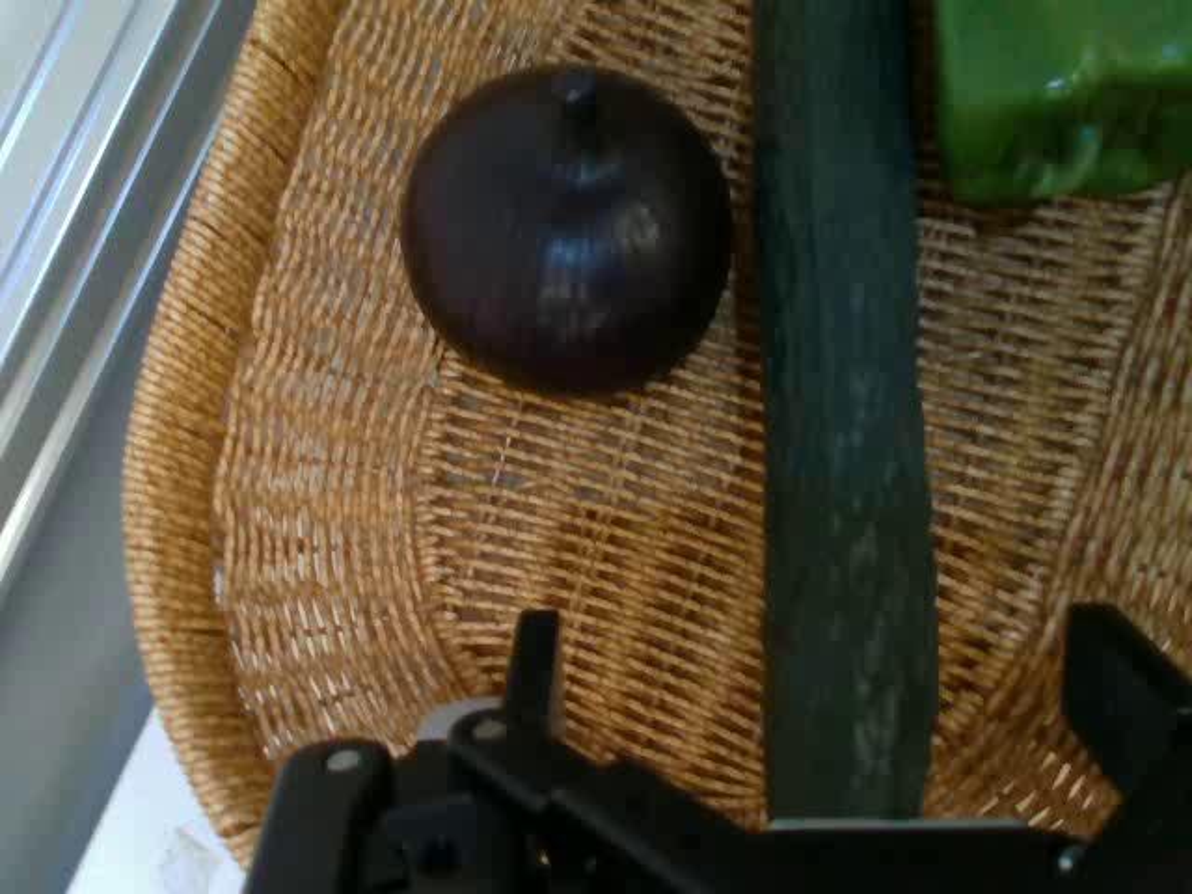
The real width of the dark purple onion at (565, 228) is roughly 7.9 cm.
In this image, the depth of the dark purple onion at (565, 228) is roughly 24.9 cm.
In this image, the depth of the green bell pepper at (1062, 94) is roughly 23.2 cm.
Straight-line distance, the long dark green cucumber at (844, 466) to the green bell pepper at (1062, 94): 8.7 cm.
